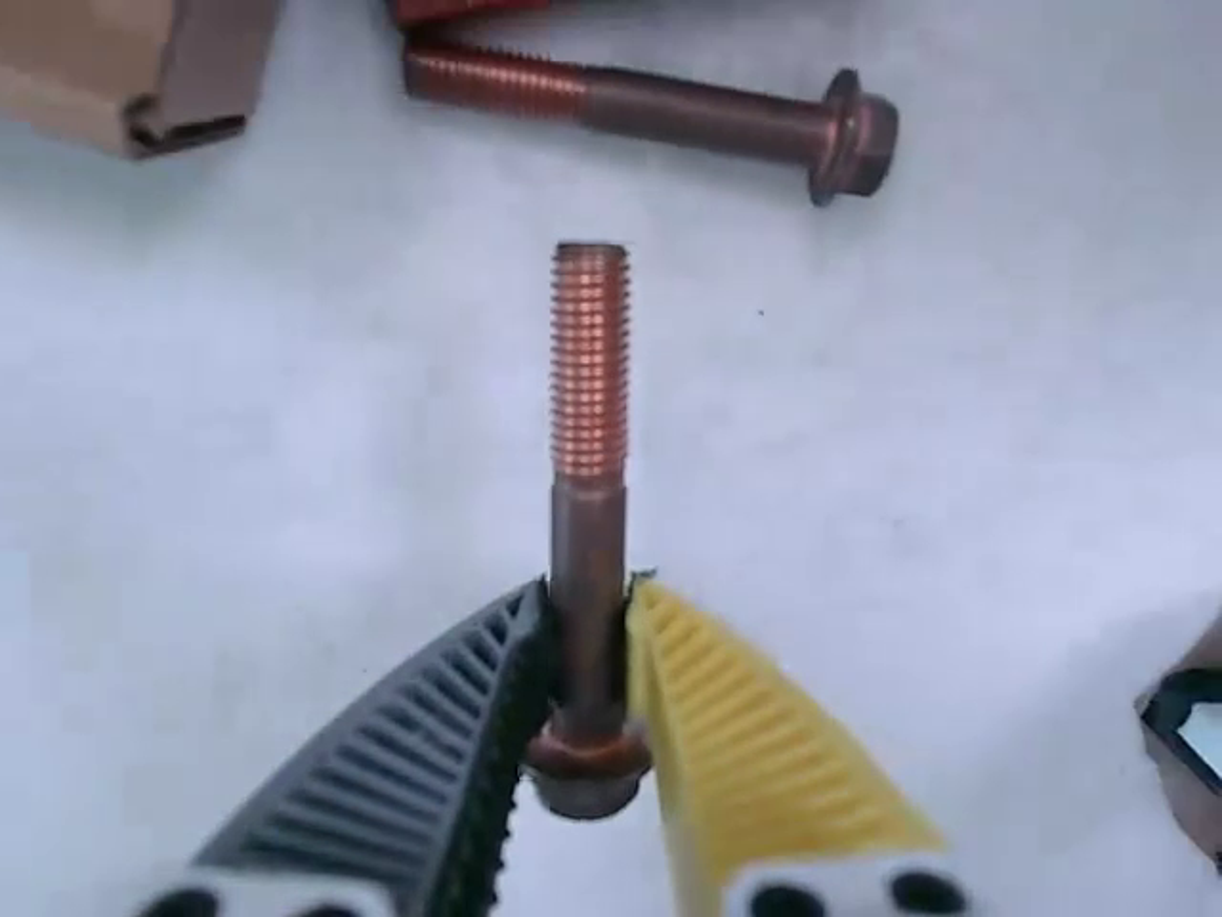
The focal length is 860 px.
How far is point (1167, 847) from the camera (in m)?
0.25
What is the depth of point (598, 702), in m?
0.13
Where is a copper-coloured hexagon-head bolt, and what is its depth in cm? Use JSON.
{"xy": [587, 759], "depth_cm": 12.7}
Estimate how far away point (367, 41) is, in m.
0.14
